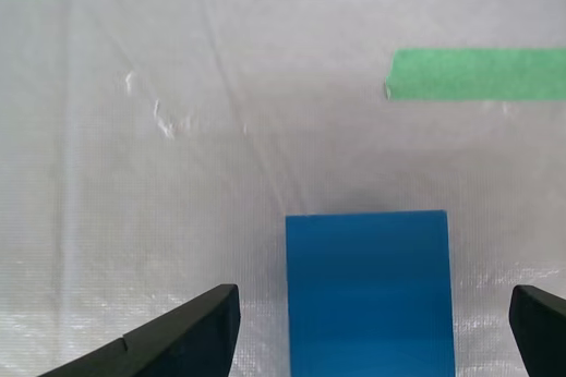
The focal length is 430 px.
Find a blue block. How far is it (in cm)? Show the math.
Position in the image: (370, 277)
Endpoints: (291, 356), (452, 350)
Apparent size = √((452 − 291)² + (356 − 350)²) = 161 px
True size ≈ 3.9 cm
Depth = focal length × true size ÷ apparent size = 430 × 3.9 ÷ 161 = 10.4 cm
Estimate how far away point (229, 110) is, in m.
0.142
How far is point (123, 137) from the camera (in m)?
0.141
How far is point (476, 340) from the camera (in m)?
0.139
